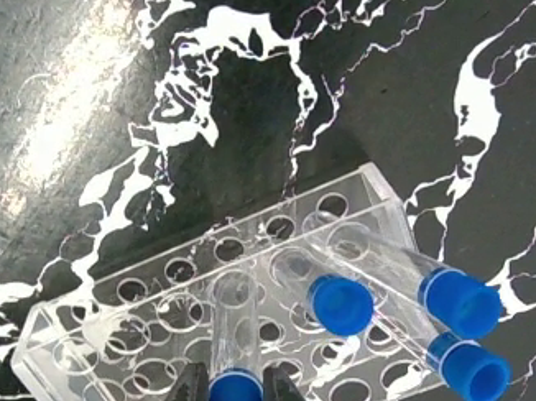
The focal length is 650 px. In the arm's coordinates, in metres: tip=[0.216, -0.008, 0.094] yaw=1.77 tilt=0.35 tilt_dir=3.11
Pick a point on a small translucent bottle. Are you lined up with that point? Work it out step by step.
Small translucent bottle: pixel (234, 396)
Going straight down, the gripper lands at: (235, 376)
Offset right in the picture ≈ -0.002 m
Offset up in the picture ≈ 0.002 m
Picture right, in the arm's axes = (cos(yaw), sin(yaw)) = (cos(1.77), sin(1.77)) = (-0.198, 0.980)
Picture up, in the arm's axes = (-sin(yaw), cos(yaw)) = (-0.980, -0.198)
Move = offset right × picture right + offset up × picture up = -0.002 × (-0.198, 0.980) + 0.002 × (-0.980, -0.198) = (-0.002, -0.002) m
Target = tip + move = (0.216, -0.008) + (-0.002, -0.002) = (0.214, -0.010) m
Distance to move = √((-0.002)² + (-0.002)²) = 0.003 m
Lined up (within 0.02 m)? 0.003 < 0.02, so yes
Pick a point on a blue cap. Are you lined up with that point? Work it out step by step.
Blue cap: pixel (341, 301)
Going straight down, the gripper lands at: (235, 376)
Offset right in the picture ≈ 0.024 m
Offset up in the picture ≈ 0.018 m
Picture right, in the arm's axes = (cos(yaw), sin(yaw)) = (cos(1.77), sin(1.77)) = (-0.198, 0.980)
Picture up, in the arm's axes = (-sin(yaw), cos(yaw)) = (-0.980, -0.198)
Move = offset right × picture right + offset up × picture up = 0.024 × (-0.198, 0.980) + 0.018 × (-0.980, -0.198) = (-0.022, 0.020) m
Target = tip + move = (0.216, -0.008) + (-0.022, 0.020) = (0.194, 0.012) m
Distance to move = √((-0.022)² + 0.020²) = 0.030 m
Lined up (within 0.02 m)? 0.030 ≥ 0.02, so no
